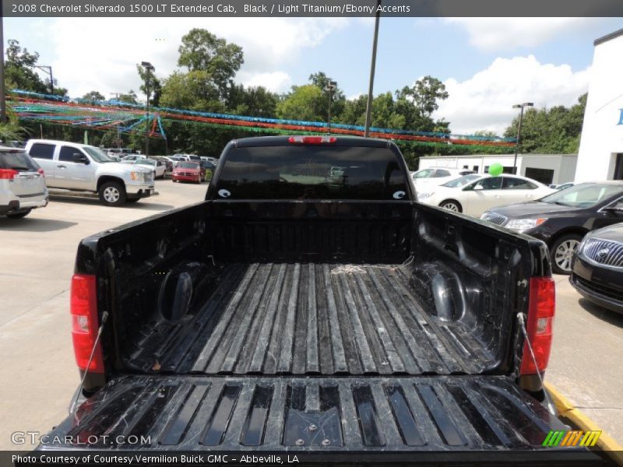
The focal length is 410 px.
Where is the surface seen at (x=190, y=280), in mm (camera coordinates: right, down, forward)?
(-848, 330, 2879)

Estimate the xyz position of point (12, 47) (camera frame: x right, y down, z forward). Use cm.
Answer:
(-4697, -2933, 6462)

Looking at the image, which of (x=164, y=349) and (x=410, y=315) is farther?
(x=410, y=315)

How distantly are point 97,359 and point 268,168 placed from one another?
8.04 feet

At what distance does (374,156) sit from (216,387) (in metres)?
2.72

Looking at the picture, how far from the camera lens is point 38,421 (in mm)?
2973

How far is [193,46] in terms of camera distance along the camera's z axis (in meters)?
67.0

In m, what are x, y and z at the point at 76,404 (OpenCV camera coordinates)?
(-1.07, 0.78, 1.87)

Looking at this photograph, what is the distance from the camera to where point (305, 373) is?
2.10 meters

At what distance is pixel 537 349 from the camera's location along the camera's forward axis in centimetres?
197

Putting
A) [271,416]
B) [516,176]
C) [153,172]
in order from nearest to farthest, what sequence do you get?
[271,416]
[516,176]
[153,172]

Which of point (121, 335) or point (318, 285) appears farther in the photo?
point (318, 285)

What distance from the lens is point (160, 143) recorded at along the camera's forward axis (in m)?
55.0

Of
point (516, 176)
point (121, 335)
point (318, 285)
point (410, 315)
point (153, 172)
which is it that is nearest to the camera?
point (121, 335)

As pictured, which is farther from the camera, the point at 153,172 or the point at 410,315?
the point at 153,172

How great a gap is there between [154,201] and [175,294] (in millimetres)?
15757

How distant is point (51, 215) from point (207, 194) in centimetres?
1016

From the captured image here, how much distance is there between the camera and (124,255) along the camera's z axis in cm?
212

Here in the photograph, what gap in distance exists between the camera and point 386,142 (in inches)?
154

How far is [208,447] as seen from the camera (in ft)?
4.83

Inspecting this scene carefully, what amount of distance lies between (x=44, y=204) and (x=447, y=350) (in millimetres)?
11235

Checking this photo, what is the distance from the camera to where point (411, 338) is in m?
2.48

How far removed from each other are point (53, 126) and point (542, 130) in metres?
79.3
